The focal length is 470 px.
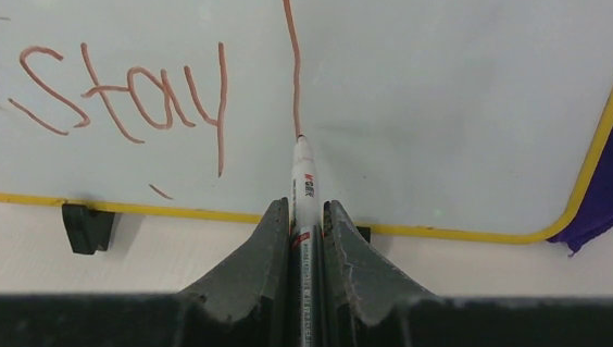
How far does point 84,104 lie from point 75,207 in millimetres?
58

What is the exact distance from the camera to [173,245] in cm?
28.5

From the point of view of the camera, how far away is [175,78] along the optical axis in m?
0.22

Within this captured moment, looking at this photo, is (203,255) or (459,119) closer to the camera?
(459,119)

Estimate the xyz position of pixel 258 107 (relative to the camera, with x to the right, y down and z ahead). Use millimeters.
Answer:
(-23, -32, 223)

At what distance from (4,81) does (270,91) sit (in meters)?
0.13

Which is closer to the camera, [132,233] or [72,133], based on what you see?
[72,133]

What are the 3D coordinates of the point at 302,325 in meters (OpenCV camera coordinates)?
(-0.001, 0.030, 0.093)

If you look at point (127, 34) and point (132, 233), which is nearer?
point (127, 34)

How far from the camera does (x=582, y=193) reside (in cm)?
23.1

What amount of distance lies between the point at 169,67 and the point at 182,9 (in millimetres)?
29

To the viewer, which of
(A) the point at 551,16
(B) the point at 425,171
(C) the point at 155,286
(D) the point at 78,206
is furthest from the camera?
(C) the point at 155,286

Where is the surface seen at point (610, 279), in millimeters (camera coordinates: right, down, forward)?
(167, 58, 256)

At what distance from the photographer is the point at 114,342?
0.109 ft

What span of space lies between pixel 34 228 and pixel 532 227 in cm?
29.3

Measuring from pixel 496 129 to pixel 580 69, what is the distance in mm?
43

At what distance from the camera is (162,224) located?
290 millimetres

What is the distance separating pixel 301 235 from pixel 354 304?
0.174 feet

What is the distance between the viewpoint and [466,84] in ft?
0.67

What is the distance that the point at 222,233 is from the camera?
28.4 centimetres

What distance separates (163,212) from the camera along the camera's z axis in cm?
26.5

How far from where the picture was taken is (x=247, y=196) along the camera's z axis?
9.94 inches

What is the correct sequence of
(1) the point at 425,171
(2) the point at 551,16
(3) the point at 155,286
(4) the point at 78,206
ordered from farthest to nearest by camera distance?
(3) the point at 155,286 > (4) the point at 78,206 > (1) the point at 425,171 > (2) the point at 551,16
